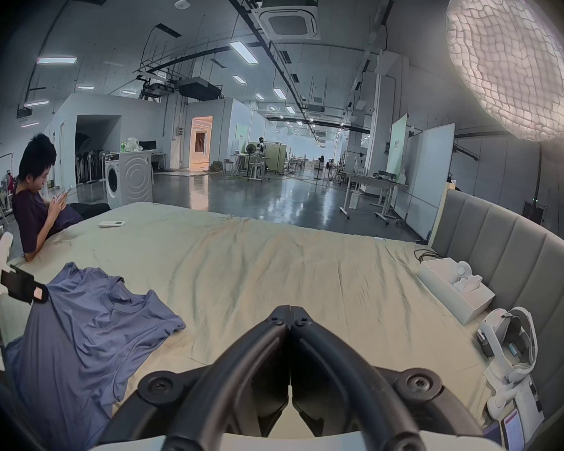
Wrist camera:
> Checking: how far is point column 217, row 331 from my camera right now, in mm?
327 millimeters.
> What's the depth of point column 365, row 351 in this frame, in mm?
303 millimeters.
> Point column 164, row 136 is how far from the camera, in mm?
5981 millimeters.
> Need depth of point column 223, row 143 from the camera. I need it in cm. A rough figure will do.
643 centimeters.
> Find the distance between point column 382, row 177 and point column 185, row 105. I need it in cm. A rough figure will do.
771 centimeters.
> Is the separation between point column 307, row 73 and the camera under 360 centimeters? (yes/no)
No.
